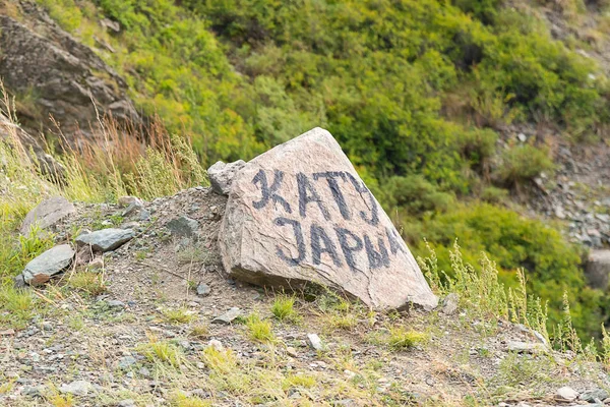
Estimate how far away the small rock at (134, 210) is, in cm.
1061.7
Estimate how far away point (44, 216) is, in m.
10.695
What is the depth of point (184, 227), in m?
10.086
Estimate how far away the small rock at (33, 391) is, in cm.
709.4
